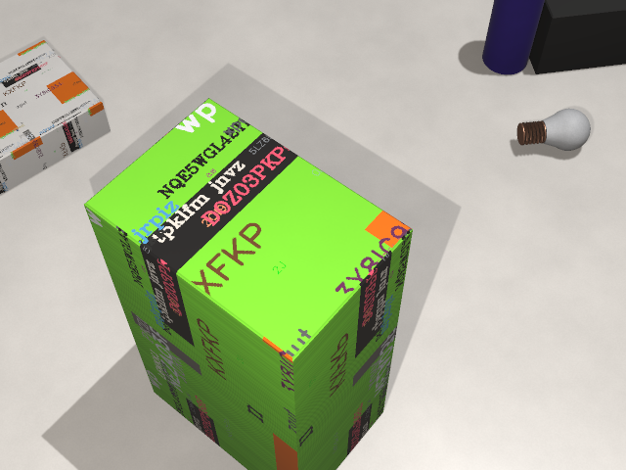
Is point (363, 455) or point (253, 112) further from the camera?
point (253, 112)

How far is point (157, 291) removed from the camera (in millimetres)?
330

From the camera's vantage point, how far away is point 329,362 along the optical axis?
12.53 inches

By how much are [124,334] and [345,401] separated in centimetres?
15.5

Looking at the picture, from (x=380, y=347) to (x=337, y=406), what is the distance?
3.0 cm

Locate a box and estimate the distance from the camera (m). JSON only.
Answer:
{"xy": [254, 290], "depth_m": 0.297}

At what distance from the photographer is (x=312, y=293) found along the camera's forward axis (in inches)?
11.67

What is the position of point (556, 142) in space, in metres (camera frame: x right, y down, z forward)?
(0.145, -0.055, 0.530)

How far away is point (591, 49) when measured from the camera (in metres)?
0.565

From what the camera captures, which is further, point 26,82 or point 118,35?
point 118,35

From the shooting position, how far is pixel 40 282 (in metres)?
0.493

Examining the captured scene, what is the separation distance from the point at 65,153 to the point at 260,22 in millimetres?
164

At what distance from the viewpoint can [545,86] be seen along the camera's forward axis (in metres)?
0.572

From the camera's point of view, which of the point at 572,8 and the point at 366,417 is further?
the point at 572,8

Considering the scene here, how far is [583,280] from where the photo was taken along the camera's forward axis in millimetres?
492

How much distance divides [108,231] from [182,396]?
0.125m

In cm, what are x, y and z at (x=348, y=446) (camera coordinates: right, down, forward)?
(1.7, 10.1, 42.6)

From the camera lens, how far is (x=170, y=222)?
12.29 inches
